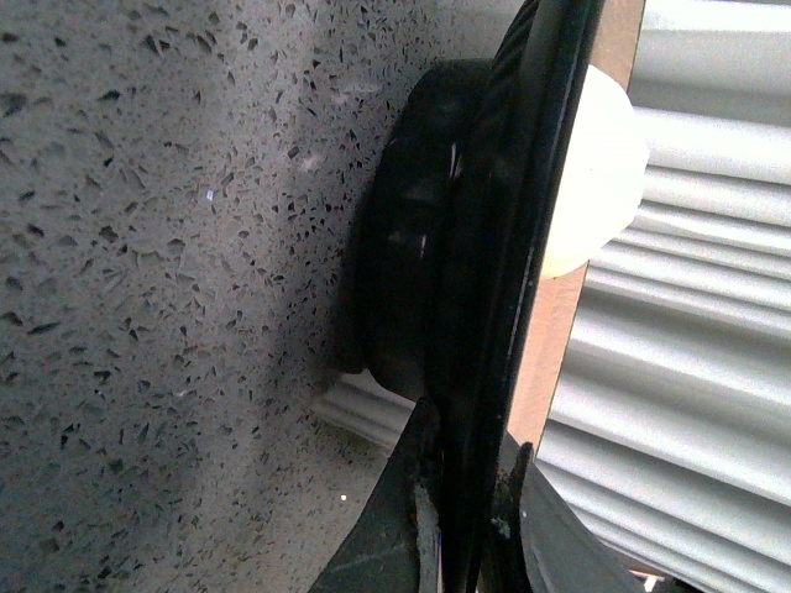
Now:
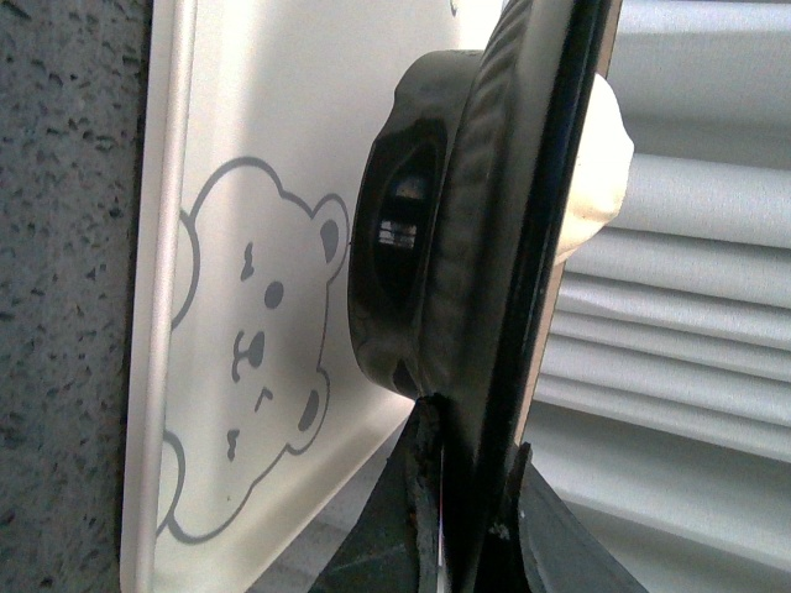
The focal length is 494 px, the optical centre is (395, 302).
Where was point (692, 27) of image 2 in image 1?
[749, 62]
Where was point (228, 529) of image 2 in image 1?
hidden
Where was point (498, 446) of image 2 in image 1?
on the gripper
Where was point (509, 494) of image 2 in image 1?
on the gripper
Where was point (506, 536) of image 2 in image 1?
on the gripper
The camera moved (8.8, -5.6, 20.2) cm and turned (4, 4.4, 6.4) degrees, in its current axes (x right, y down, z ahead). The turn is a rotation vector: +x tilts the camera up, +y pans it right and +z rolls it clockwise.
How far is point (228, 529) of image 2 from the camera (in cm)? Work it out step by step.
Match in image 1: hidden, so can't triangulate
Estimated depth: about 15.3 cm
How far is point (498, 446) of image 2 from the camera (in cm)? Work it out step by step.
Match in image 1: it moves with the camera, so can't triangulate
Estimated depth: about 6.7 cm
